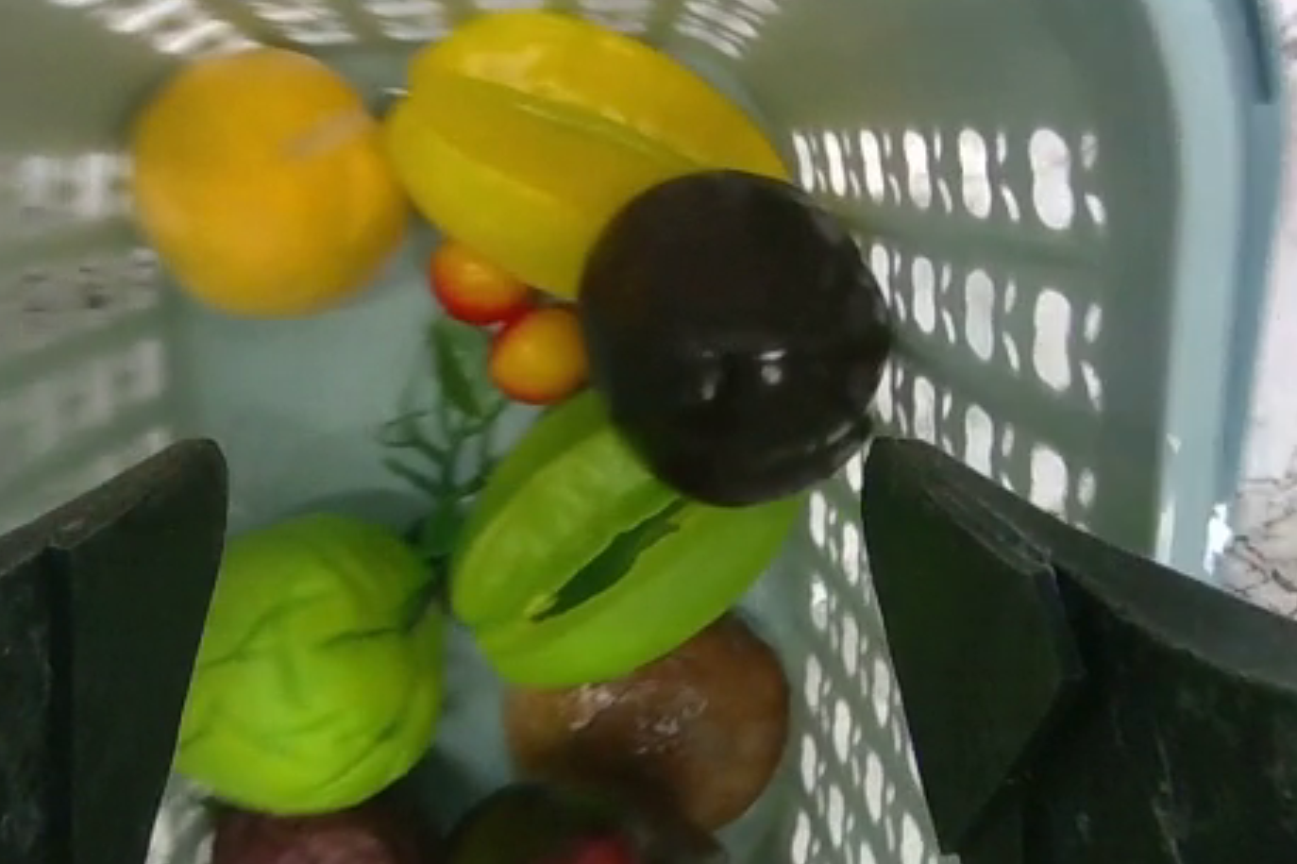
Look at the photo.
1. Ignore everything else; how wide is the dark round fruit @ (737, 332), in inches?
2.1 in
2. If you measured straight from the green round fruit @ (321, 661) to the dark round fruit @ (737, 332) with a ruler, what would you get, in inches?
4.6 in
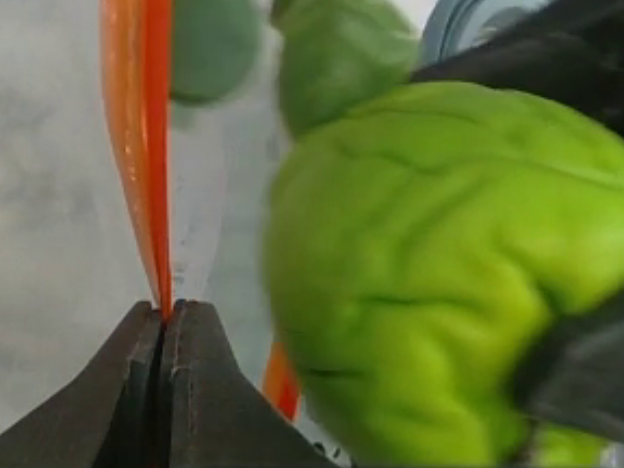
3. Ignore everything else; how wide is the green round fruit, in inches?
1.8 in
